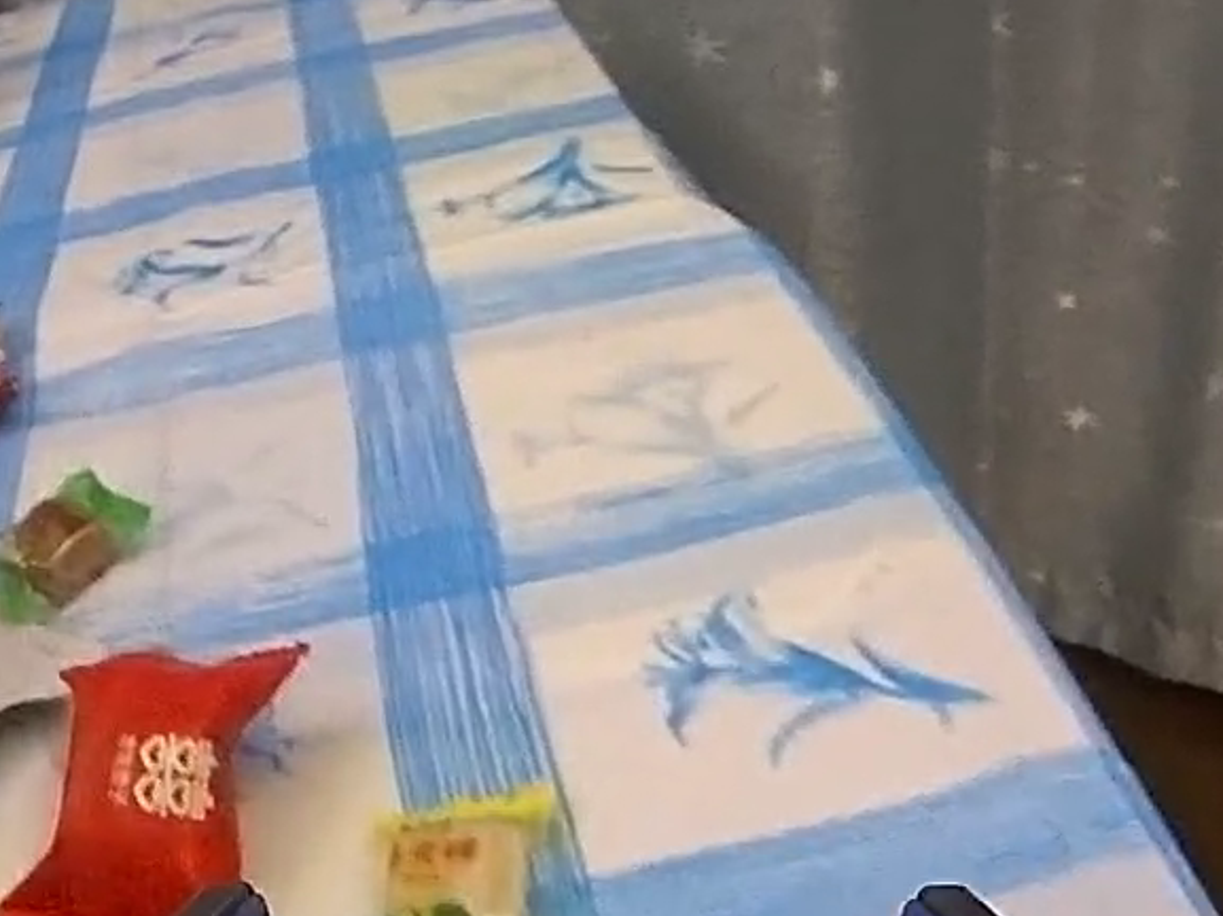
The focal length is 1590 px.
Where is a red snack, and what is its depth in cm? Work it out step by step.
Location: (143, 815)
Opposite edges: (63, 767), (235, 821)
Span in pixels = √((235 − 63)² + (821 − 767)²) = 180 px
Actual span ≈ 3.2 cm
Distance from the camera = focal length × actual span ÷ span in pixels = 1590 × 3.2 ÷ 180 = 28.3 cm
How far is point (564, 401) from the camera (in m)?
0.39
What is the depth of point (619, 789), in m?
0.28
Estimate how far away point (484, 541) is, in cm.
34.9
